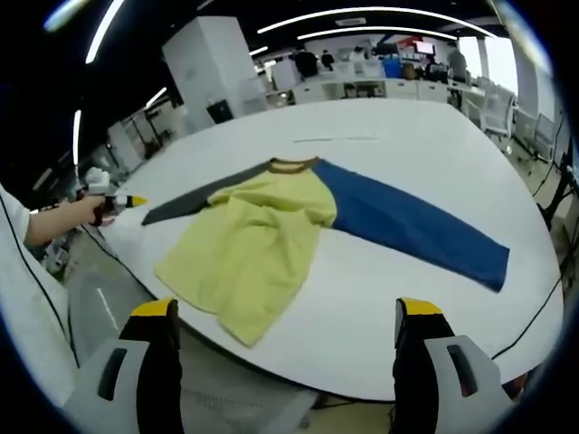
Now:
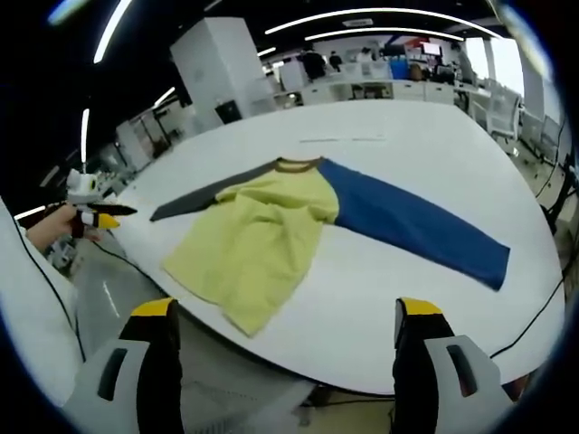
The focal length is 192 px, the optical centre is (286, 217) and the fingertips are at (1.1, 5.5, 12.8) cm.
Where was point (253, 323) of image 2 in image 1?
[252, 333]
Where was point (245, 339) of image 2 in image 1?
[244, 350]
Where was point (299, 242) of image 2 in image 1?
[296, 246]
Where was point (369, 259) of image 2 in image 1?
[369, 264]
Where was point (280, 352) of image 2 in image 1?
[279, 359]
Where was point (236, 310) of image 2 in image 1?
[234, 320]
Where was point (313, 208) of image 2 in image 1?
[310, 211]
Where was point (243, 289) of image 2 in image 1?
[240, 297]
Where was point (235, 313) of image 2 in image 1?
[233, 323]
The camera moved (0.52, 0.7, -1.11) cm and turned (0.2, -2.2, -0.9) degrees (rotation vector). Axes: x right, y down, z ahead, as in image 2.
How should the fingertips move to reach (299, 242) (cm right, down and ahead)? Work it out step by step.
Match in image 1: (296, 246)
Lens distortion: small
With the camera's turn undone = (296, 246) rotated by (-0.2, 2.2, 0.9) degrees = (303, 247)
Disparity in y = 247 - 242 = 5 px, too small to triangulate
Depth ~ 27.8 cm
Right of the camera = (x - centre x) * depth / focal length = (299 - 286) * 27.8 / 192 = 1.9 cm
Down from the camera = (y - centre y) * depth / focal length = (242 - 217) * 27.8 / 192 = 3.6 cm
Offset = (right, down, depth) - fingertips = (1.9, 3.6, 27.8) - (1.1, 5.5, 12.8) = (0.8, -1.9, 15.0) cm
Would the fingertips close on that exact spot? no
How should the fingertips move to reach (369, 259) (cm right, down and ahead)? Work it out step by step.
Match in image 1: (369, 264)
Lens distortion: small
With the camera's turn undone = (369, 264) rotated by (-0.2, 2.2, 0.9) degrees = (377, 267)
Disparity in x = 377 - 369 = 8 px, too small to triangulate
Depth ~ 23.5 cm
Right of the camera ~ 11.1 cm
Down from the camera ~ 5.7 cm
Offset = (right, down, depth) - fingertips = (11.1, 5.7, 23.5) - (1.1, 5.5, 12.8) = (10.0, 0.2, 10.7) cm
Would the fingertips close on that exact spot? no
